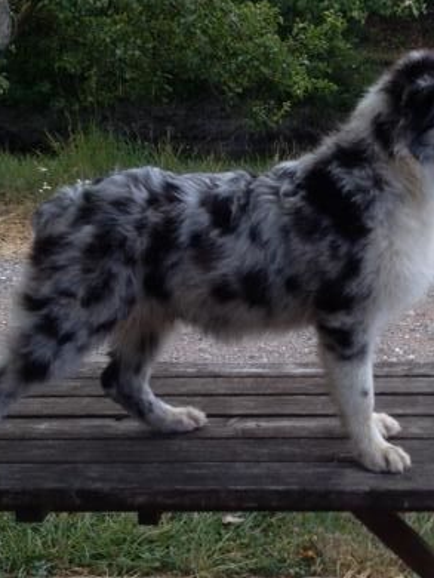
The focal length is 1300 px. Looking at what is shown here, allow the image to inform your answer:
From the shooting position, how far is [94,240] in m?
3.27

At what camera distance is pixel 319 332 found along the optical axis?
3370mm

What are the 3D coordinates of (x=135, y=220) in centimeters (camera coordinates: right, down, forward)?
(-20, -17, 332)

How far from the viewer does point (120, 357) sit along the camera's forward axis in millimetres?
3705

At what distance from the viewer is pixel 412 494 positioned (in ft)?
10.1

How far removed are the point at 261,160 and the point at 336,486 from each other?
12.6m

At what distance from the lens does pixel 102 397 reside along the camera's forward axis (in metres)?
4.01

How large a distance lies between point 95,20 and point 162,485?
28.0ft

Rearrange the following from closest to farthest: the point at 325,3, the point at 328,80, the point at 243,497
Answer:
the point at 243,497, the point at 325,3, the point at 328,80

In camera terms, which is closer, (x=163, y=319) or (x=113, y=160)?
(x=163, y=319)

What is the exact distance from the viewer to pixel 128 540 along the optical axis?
5.05m

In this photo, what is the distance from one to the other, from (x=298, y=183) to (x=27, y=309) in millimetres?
779

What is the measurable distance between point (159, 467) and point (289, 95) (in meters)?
12.2

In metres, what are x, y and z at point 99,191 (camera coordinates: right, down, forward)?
(-0.30, -0.25, 3.35)

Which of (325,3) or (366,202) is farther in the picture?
(325,3)

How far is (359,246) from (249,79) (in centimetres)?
856

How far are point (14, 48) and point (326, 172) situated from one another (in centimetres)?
1045

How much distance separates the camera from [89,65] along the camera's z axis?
12145mm

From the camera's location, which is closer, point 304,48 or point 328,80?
point 304,48

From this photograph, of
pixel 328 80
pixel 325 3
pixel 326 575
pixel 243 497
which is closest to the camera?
pixel 243 497

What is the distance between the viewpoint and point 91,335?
10.7 feet

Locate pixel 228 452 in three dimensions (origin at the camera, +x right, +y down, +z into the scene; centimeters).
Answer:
(3, 43, 340)

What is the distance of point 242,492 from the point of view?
3.10 metres
